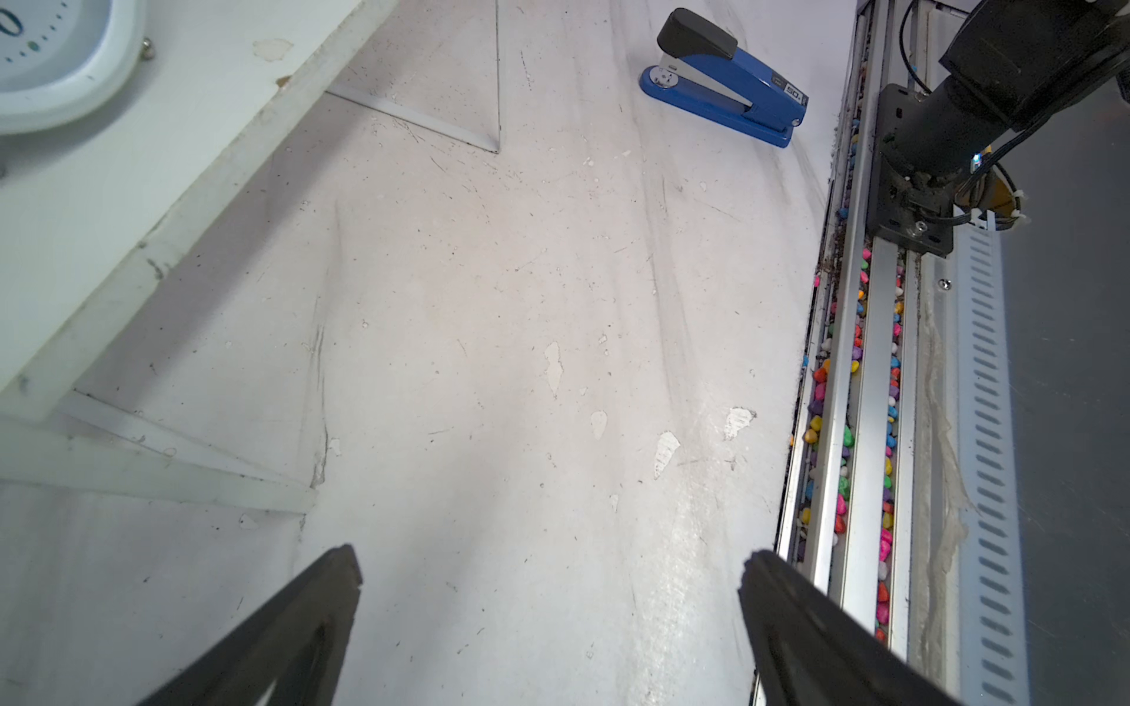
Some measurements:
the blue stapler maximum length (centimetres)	14
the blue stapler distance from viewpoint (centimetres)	37
